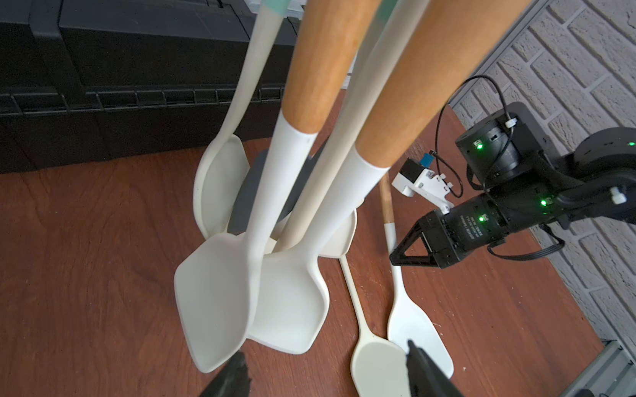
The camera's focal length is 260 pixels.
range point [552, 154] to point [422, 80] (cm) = 30
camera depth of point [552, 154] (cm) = 27
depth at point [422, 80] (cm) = 7
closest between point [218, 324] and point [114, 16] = point [218, 324]
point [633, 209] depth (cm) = 23
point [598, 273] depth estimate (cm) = 55
